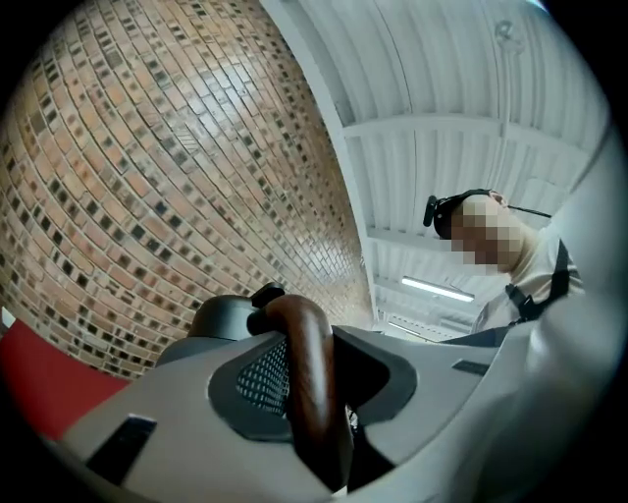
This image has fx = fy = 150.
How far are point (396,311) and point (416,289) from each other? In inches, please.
67.1
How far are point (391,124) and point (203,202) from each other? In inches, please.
57.4
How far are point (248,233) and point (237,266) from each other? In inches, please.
7.2
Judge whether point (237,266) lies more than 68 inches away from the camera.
nope
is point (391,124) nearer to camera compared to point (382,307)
yep
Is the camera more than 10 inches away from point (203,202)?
yep
